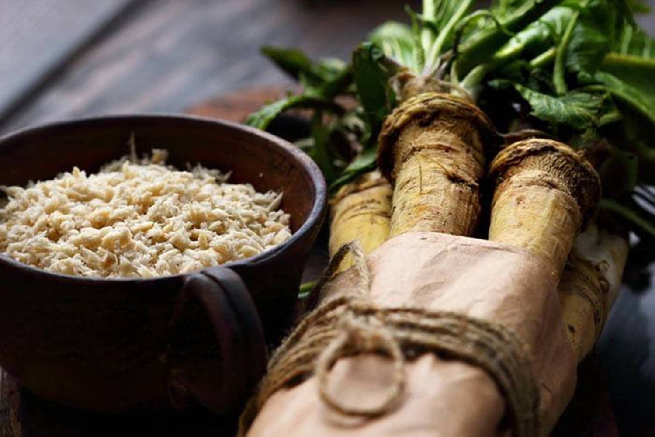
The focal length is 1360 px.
Operator: Which one is less deep in the scene, the green leaf at pixel column 566, row 107 or the bowl handle?
Robot: The bowl handle, I think.
Operator: Would you mind estimating how wide the horseradish root at pixel column 435, row 163 is? (in metres) No need to be exact.
Robot: Somewhere near 0.04 metres.
